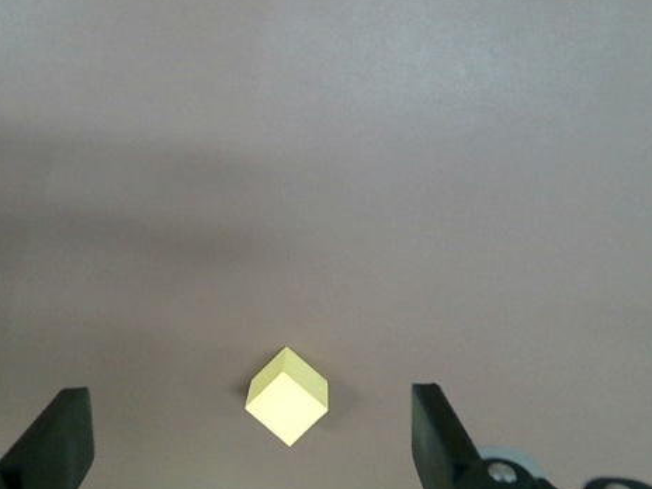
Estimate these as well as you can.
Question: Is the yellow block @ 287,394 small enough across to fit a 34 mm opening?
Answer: no

